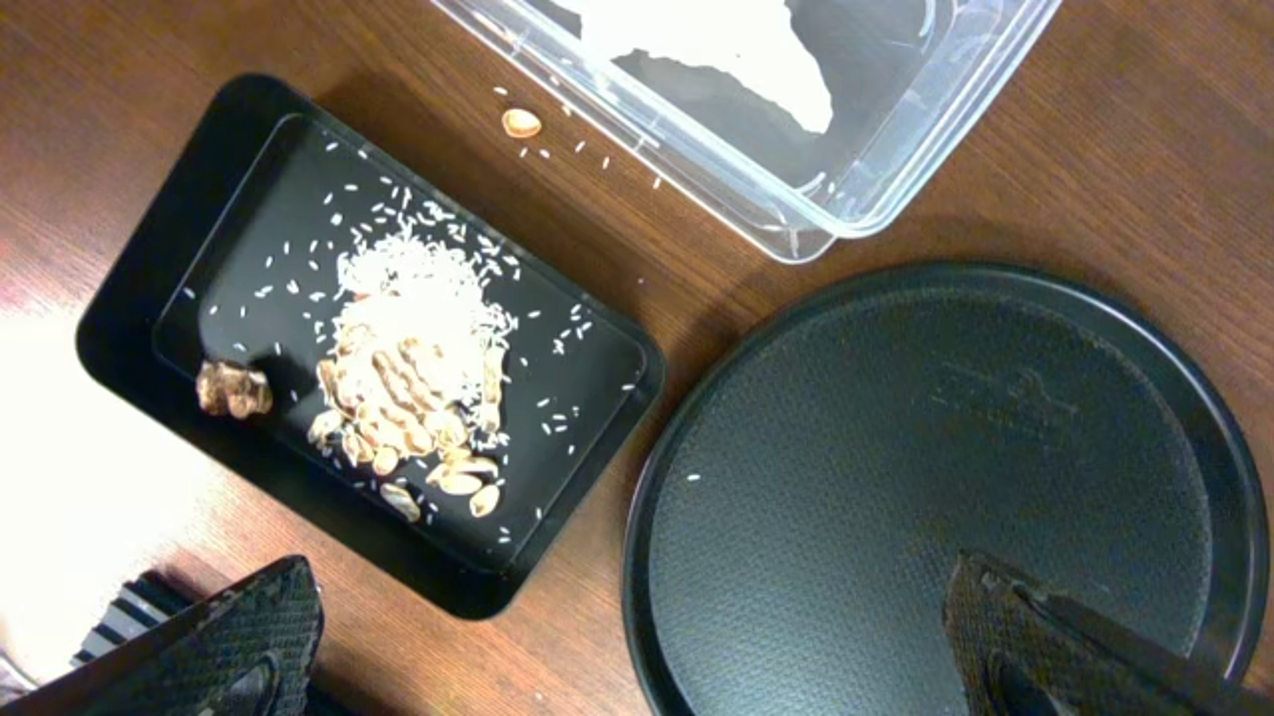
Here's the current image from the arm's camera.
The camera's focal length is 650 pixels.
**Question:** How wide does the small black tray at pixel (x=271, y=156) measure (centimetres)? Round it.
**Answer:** 19 cm

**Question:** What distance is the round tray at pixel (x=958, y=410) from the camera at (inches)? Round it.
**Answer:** 15 in

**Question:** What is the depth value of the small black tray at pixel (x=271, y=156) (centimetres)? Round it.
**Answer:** 36 cm

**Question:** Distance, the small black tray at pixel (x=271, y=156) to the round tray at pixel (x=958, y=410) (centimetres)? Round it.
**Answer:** 42 cm

